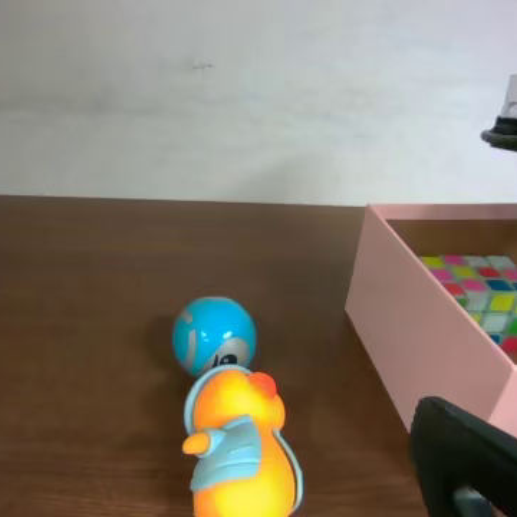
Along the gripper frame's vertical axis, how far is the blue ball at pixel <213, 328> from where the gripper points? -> 4.2 in down
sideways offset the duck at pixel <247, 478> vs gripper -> 1.0 in right
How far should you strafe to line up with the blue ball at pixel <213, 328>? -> 0.5 in right
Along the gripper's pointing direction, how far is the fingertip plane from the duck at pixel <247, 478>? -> roughly 3.2 in
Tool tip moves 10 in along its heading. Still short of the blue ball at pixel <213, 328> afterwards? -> no
